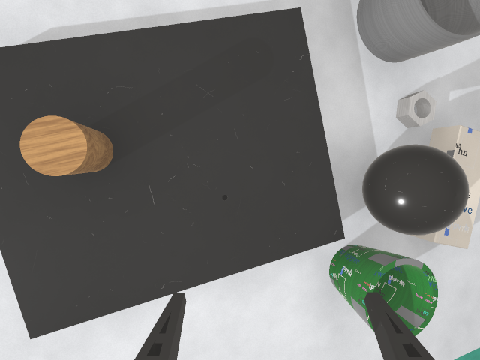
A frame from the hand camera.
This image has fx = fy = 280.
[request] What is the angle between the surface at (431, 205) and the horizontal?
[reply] Approximately 24°.
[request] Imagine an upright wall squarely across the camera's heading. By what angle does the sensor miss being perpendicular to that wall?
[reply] Approximately 13°.
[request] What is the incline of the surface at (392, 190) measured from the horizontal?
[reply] Approximately 63°.
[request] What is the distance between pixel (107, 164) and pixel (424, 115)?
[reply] Approximately 24.7cm.
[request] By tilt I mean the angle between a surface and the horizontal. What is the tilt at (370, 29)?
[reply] Approximately 84°.
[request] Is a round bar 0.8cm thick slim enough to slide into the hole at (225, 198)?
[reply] No.
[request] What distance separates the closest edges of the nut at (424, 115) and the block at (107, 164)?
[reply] Approximately 8.2cm.
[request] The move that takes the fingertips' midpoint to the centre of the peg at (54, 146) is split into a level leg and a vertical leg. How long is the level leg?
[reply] Approximately 10.7cm.
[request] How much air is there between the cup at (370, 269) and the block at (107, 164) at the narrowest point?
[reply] Approximately 1.7cm.
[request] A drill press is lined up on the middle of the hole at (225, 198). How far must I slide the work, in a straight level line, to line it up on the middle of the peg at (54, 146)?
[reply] Approximately 8.7cm.
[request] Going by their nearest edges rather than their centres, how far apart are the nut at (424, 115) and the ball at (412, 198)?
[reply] Approximately 2.6cm.
